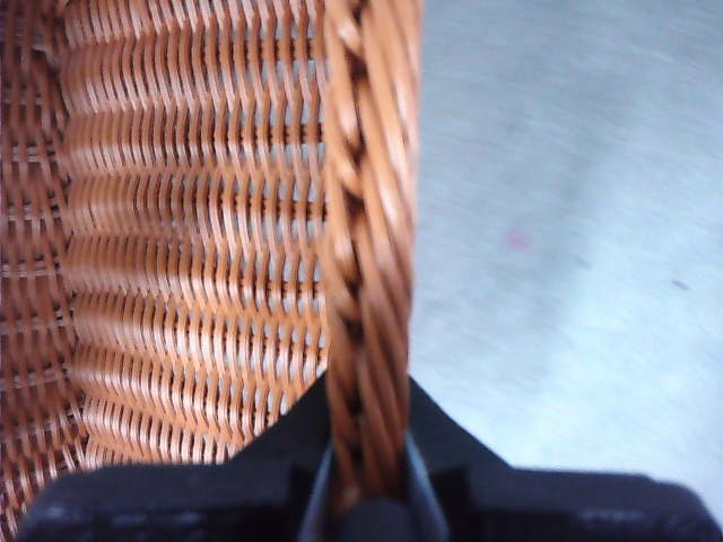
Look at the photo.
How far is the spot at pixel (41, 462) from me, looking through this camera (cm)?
About 23.2 centimetres.
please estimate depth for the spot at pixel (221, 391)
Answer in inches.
About 7.9 inches.
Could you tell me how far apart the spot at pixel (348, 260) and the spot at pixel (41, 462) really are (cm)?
About 22.7 centimetres.
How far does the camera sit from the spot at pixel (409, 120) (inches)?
About 3.1 inches.
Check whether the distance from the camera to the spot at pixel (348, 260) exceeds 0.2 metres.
No.
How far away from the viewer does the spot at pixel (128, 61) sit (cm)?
About 20.7 centimetres.
